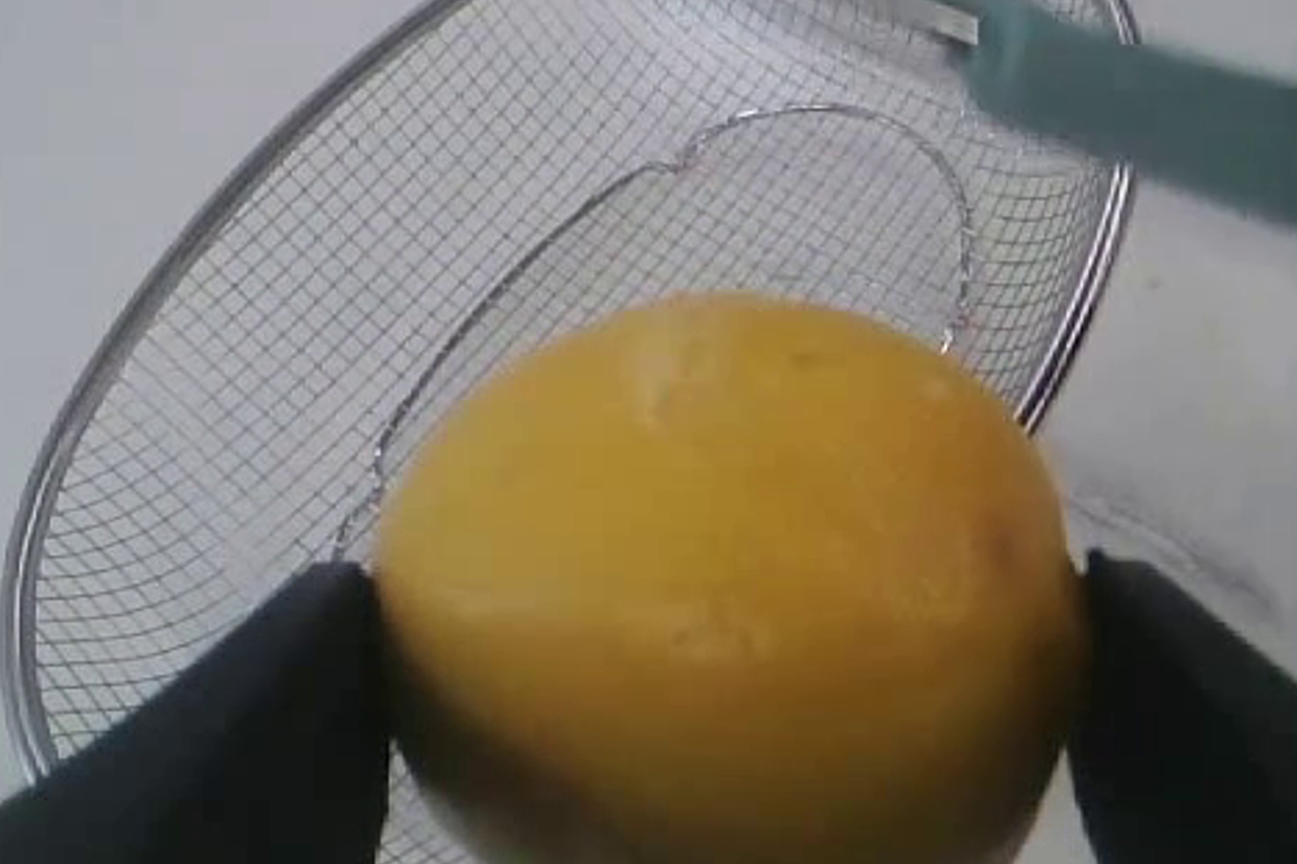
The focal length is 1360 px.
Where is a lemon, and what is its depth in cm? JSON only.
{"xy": [729, 620], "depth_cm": 9.4}
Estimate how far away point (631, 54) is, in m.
0.428
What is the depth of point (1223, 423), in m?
0.339
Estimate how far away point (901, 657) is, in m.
0.094
